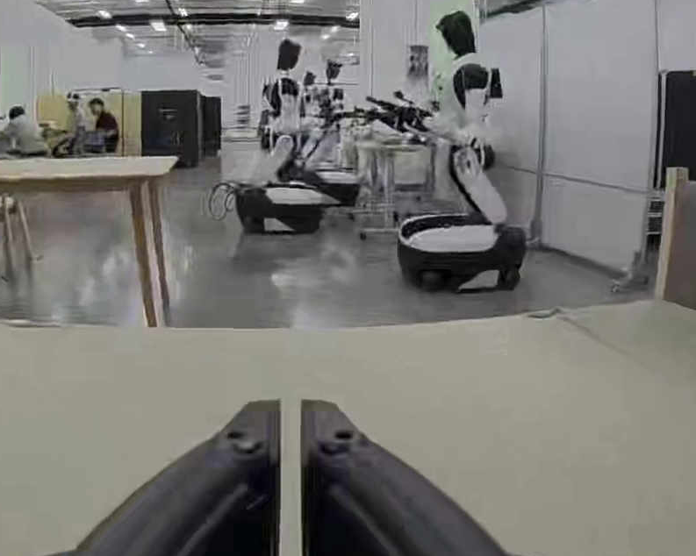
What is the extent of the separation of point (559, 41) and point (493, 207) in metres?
1.42

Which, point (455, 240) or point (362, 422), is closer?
point (362, 422)

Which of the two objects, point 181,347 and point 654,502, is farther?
point 181,347

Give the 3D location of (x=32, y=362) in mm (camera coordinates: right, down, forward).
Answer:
(-630, 197, 877)

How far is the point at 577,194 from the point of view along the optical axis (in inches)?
124.31

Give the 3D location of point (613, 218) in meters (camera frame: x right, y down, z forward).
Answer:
(1.679, -0.312, 2.883)

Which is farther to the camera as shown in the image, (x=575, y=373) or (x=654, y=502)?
(x=575, y=373)

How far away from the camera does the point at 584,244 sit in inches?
124.65

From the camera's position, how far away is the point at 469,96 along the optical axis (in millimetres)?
2429

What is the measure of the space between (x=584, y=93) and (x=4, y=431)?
11.214 feet

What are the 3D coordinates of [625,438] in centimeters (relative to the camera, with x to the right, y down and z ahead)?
(45.5, 27.8, 73.1)

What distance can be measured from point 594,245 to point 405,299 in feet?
4.67

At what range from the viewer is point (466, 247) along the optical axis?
103.58 inches

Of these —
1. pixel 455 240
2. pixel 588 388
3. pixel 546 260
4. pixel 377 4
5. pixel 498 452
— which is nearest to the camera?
pixel 498 452

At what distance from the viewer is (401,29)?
5.56 m

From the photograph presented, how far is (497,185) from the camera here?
13.107ft

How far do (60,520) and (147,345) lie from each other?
0.54 metres

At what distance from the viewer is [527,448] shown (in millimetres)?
732

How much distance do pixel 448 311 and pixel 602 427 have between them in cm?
173.4

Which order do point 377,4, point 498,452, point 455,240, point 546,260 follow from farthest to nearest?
point 377,4 > point 546,260 > point 455,240 > point 498,452

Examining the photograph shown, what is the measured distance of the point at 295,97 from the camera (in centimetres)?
363.0

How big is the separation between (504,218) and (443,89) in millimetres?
816

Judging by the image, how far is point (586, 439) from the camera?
0.74m
